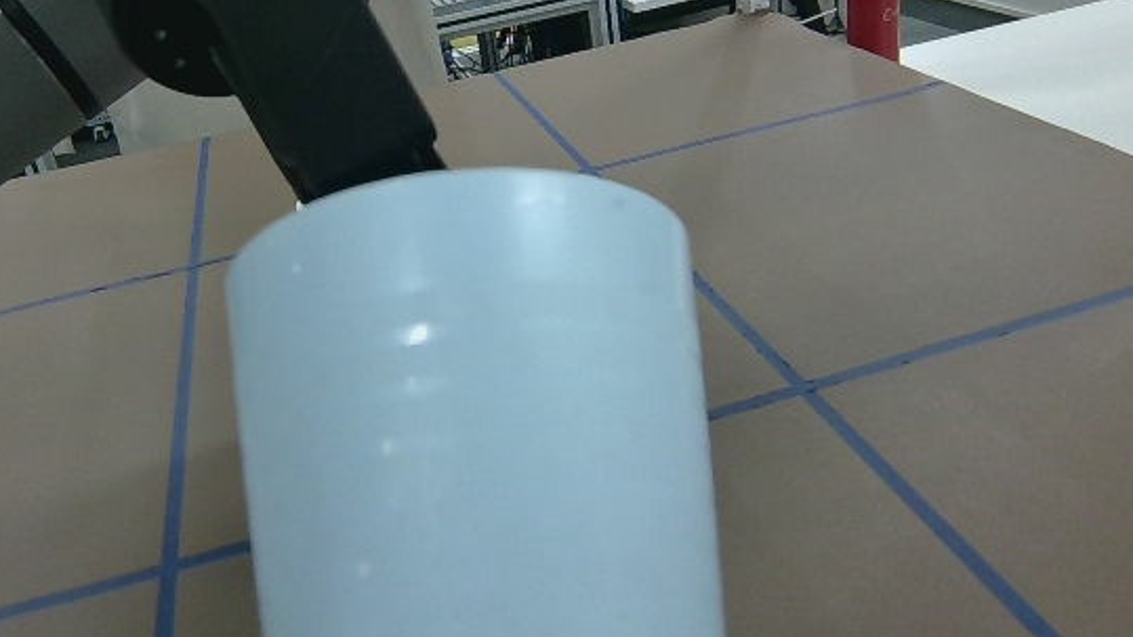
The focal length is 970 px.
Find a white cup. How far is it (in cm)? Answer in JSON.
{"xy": [392, 463], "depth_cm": 17.7}
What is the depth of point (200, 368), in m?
0.76
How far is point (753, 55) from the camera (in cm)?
122.0
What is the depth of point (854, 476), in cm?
53.6
